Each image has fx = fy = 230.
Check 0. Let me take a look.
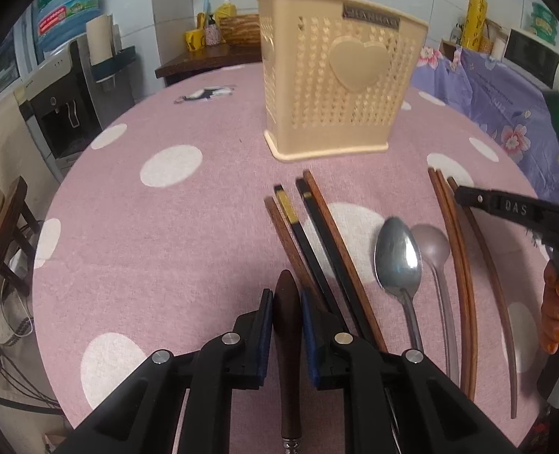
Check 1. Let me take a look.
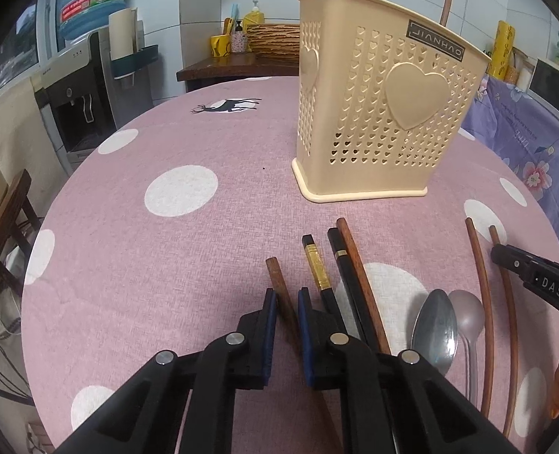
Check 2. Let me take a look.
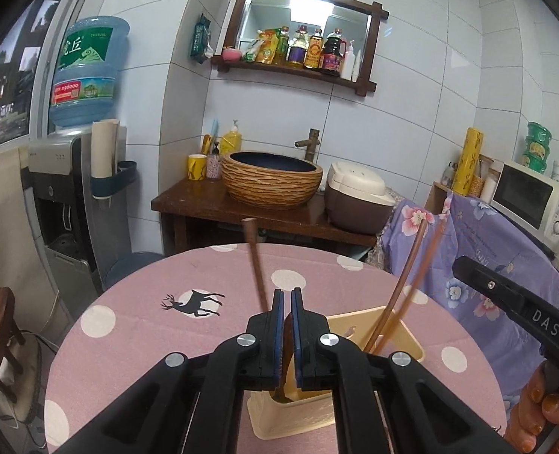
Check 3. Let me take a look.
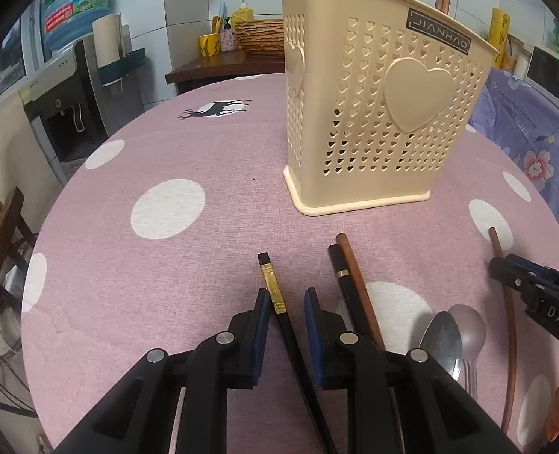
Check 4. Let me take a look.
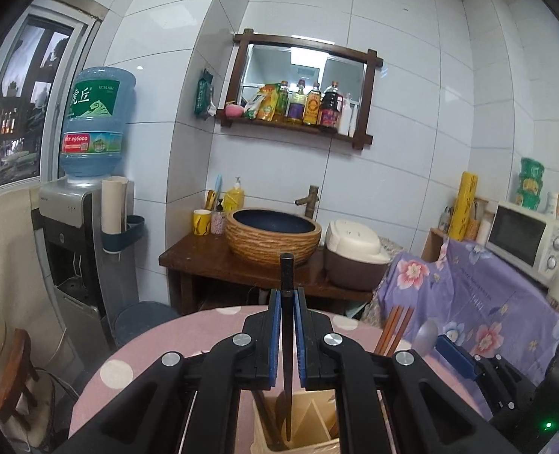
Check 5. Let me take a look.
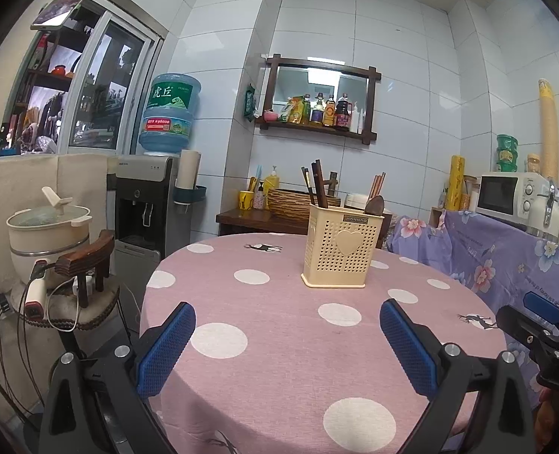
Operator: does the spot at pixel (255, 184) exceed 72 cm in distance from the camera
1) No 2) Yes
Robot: 2
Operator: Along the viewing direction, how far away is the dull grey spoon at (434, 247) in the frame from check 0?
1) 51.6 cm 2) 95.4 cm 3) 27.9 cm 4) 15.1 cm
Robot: 4
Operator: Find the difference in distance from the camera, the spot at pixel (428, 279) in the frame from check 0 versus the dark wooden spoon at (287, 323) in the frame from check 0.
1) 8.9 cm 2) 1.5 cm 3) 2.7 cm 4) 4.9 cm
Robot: 3
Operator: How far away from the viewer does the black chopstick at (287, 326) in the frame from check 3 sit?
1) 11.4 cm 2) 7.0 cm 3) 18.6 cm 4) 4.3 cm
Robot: 1
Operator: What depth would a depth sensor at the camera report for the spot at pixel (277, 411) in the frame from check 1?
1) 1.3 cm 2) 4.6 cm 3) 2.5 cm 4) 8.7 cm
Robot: 4
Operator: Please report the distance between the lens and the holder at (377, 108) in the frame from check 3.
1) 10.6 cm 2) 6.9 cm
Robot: 1
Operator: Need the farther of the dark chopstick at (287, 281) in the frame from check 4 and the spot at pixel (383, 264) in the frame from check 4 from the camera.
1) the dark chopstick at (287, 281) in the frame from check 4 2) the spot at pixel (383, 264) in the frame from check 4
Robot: 2
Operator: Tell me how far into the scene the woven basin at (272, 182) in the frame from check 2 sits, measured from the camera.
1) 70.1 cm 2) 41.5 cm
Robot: 1
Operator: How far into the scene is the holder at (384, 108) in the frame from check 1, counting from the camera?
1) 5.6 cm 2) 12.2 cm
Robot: 2
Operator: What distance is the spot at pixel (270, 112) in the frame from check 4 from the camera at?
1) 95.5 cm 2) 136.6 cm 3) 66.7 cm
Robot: 1
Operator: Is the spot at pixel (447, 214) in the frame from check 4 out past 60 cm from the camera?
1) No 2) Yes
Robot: 2
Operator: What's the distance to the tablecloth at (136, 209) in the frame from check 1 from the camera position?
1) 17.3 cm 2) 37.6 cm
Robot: 1
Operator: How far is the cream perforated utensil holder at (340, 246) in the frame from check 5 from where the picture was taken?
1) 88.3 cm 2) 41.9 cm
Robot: 2
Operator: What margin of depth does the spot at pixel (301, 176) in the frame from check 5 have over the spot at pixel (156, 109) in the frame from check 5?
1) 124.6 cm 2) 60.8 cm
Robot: 2
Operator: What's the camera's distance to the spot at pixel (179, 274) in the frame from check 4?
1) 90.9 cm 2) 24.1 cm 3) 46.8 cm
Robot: 1
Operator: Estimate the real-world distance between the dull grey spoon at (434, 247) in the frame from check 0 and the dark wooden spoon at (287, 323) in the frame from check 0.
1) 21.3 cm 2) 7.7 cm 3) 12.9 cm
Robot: 3
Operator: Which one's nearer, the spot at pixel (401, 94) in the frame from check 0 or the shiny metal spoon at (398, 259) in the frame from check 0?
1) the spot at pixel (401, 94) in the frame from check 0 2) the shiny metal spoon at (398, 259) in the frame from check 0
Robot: 2
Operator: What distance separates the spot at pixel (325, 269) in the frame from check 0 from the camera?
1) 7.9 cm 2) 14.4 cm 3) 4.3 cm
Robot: 2
